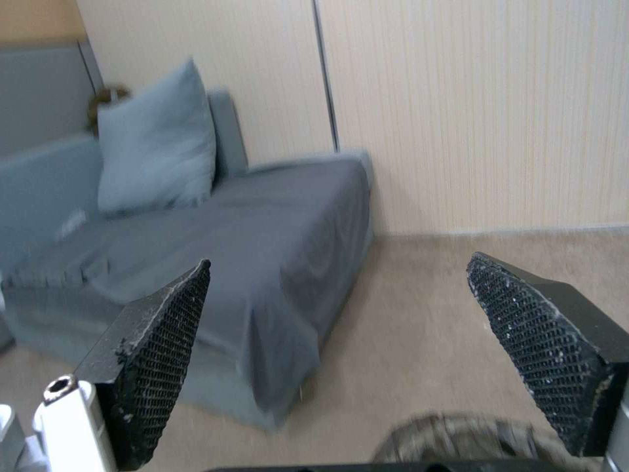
Report the point-to-point distance between the spot at column 323, row 43 and the spot at column 282, row 19. Measure in centimeters. Answer: 16.1
Report the point-to-point distance between the spot at column 619, row 311 and the spot at column 517, row 146. Measure in centimeters. Answer: 44.4
Report the point-to-point distance between the spot at column 276, row 123 and the spot at column 181, row 24. Measure in centimeters. Answer: 49.2
How much farther from the camera is the spot at column 282, row 19 than the spot at column 619, row 311 in centimeters? Answer: 38.7
